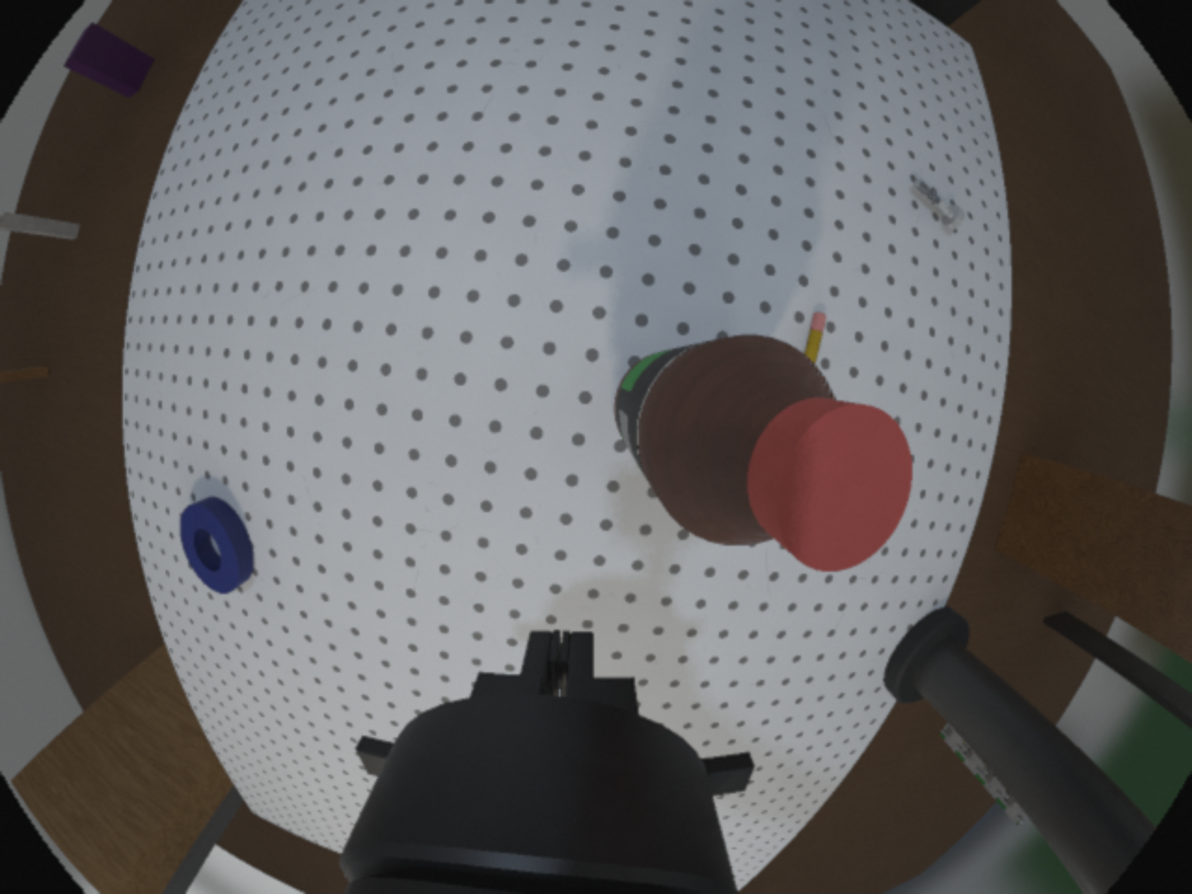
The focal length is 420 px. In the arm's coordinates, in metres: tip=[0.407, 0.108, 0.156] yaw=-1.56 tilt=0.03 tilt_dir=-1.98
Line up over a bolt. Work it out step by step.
Bolt: pixel (948, 215)
Where the gripper would land: (568, 544)
Error right in the image ≈ 0.249 m
Error up in the image ≈ 0.214 m
Image right, in the arm's axes = (cos(yaw), sin(yaw)) = (cos(-1.56), sin(-1.56)) = (0.011, -1.000)
Image up, in the arm's axes = (-sin(yaw), cos(yaw)) = (1.000, 0.011)
Move = error right × image right + error up × image up = 0.249 × (0.011, -1.000) + 0.214 × (1.000, 0.011) = (0.217, -0.247) m
New position = tip + move = (0.407, 0.108) + (0.217, -0.247) = (0.624, -0.139) m
Length of the move = √(0.217² + (-0.247)²) = 0.329 m
Lined up before the move (within 0.02 m)? 0.329 ≥ 0.02, so no
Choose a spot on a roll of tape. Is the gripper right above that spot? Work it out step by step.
Roll of tape: pixel (228, 539)
Where the gripper would land: (568, 544)
Error right in the image ≈ -0.225 m
Error up in the image ≈ -0.005 m
Image right, in the arm's axes = (cos(yaw), sin(yaw)) = (cos(-1.56), sin(-1.56)) = (0.011, -1.000)
Image up, in the arm's axes = (-sin(yaw), cos(yaw)) = (1.000, 0.011)
Move = error right × image right + error up × image up = -0.225 × (0.011, -1.000) + (-0.005) × (1.000, 0.011) = (-0.007, 0.225) m
New position = tip + move = (0.407, 0.108) + (-0.007, 0.225) = (0.400, 0.333) m
Length of the move = √((-0.007)² + 0.225²) = 0.225 m
Lined up (within 0.02 m)? 0.225 ≥ 0.02, so no
